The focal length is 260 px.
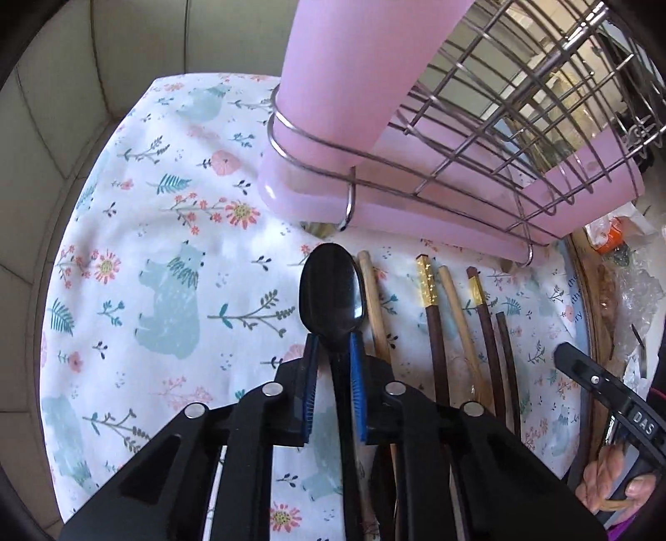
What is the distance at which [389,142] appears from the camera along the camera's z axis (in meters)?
0.17

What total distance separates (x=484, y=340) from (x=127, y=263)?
9.74 inches

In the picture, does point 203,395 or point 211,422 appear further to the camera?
point 203,395

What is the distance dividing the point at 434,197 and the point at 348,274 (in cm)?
7.4

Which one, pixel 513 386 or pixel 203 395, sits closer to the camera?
pixel 203 395

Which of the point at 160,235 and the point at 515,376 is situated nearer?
the point at 160,235

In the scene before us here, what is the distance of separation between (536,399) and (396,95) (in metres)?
0.27

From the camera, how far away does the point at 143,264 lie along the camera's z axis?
0.12 m

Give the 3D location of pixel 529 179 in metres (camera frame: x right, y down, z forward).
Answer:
(0.291, -0.141, 0.279)

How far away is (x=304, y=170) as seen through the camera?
0.12 m

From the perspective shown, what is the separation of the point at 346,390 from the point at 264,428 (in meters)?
0.06

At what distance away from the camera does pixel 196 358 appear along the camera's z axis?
11.0cm

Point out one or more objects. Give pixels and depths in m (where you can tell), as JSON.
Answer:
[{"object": "pink utensil cup", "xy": [346, 75], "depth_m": 0.073}, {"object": "black spoon", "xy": [333, 283], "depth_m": 0.135}, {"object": "floral cloth", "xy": [167, 250], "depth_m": 0.123}, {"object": "wire dish rack", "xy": [520, 104]}]

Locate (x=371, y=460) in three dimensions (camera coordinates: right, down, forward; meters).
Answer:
(0.022, 0.106, 0.117)

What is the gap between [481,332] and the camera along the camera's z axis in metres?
0.17

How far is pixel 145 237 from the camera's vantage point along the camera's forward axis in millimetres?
120

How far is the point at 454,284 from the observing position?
0.17 metres

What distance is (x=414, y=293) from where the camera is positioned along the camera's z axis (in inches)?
6.31
